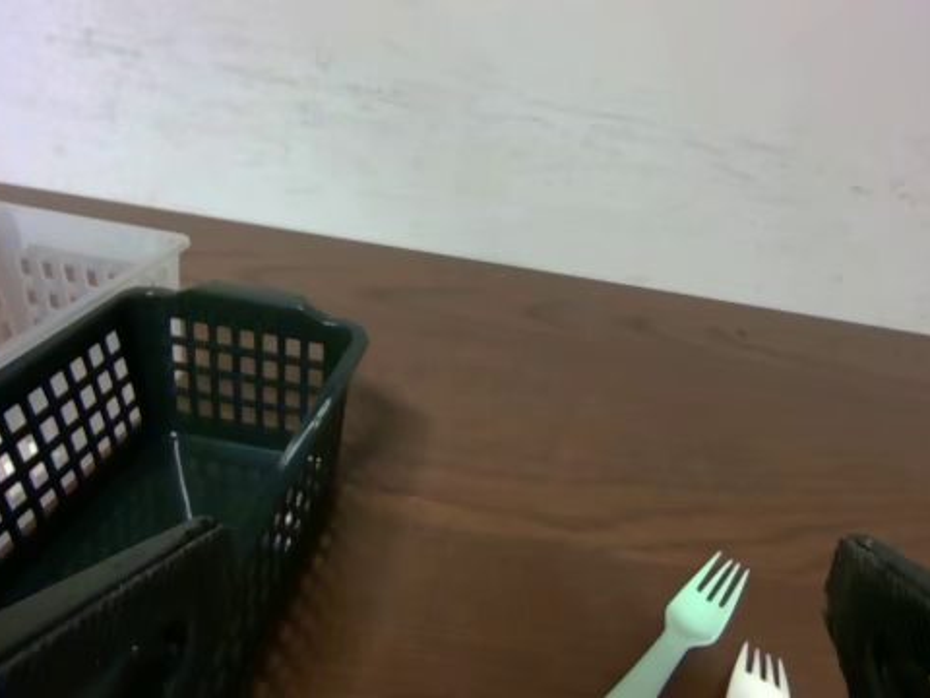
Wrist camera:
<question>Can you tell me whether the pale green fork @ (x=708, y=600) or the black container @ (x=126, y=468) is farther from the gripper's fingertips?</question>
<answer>The black container</answer>
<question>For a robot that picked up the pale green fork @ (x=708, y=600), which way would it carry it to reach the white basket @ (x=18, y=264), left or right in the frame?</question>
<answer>Left</answer>
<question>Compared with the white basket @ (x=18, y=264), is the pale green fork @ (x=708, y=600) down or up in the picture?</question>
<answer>Down</answer>
